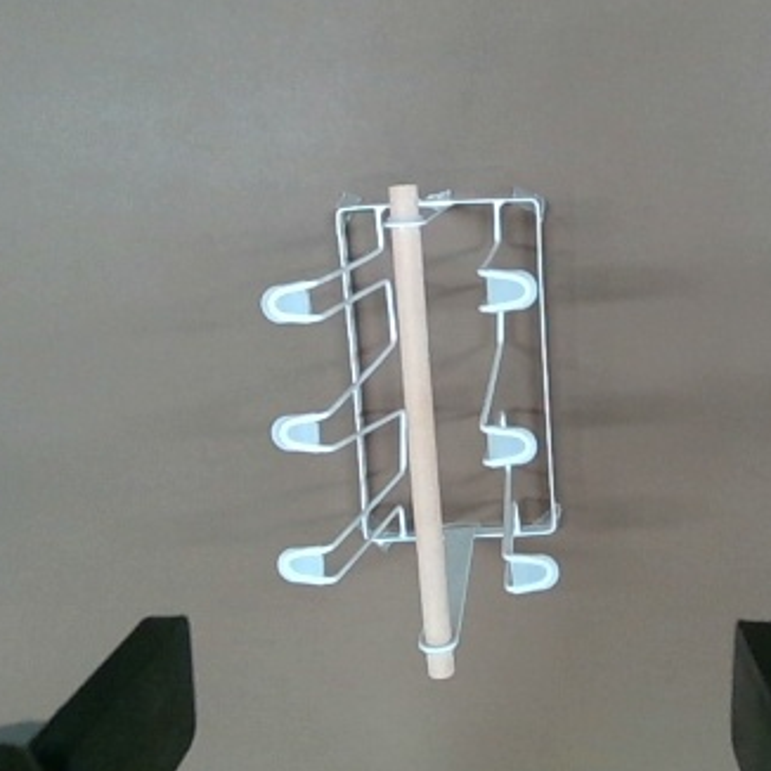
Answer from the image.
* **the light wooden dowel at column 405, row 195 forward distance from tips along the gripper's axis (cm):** 27
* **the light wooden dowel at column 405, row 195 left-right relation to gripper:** left
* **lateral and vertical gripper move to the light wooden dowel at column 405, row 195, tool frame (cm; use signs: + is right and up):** (-4, 10)
